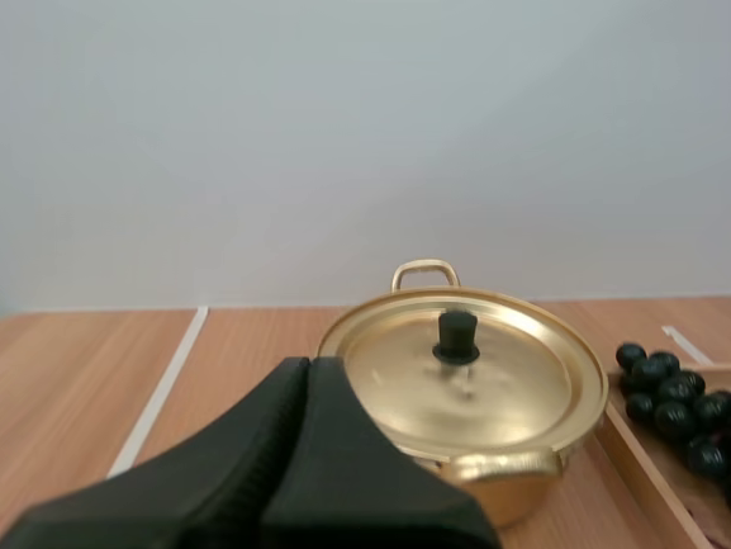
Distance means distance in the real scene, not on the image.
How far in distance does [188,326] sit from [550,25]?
42.1 cm

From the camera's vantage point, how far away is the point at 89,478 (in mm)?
308

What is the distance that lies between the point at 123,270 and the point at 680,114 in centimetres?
54.6

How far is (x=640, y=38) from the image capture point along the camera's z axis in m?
0.409

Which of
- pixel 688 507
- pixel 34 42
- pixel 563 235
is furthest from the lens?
pixel 563 235

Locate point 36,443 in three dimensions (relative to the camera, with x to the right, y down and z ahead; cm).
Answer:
(-22.4, 11.5, 33.6)

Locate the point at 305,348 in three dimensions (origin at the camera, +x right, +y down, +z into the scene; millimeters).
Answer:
(-53, 65, 441)

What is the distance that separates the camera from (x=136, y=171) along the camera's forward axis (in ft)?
1.458

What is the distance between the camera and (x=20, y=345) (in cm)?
44.7

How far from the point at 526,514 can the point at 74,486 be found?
26.9 centimetres

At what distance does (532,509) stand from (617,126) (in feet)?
1.125

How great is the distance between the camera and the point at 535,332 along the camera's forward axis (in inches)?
12.77

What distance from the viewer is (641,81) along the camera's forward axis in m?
0.425

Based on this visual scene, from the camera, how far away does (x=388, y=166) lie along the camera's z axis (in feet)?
1.481

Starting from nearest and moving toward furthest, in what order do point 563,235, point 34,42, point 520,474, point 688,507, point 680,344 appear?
point 520,474 → point 688,507 → point 34,42 → point 680,344 → point 563,235

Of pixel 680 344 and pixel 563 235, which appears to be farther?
pixel 563 235

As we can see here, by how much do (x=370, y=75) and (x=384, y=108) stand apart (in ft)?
0.098

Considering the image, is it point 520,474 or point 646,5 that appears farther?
point 646,5

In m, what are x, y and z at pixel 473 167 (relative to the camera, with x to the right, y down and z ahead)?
(0.100, -0.099, 0.454)

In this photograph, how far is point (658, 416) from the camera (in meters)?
0.299

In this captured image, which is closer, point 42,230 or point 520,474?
point 520,474

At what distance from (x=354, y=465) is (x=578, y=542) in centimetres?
25.8

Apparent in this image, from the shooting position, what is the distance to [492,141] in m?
0.444
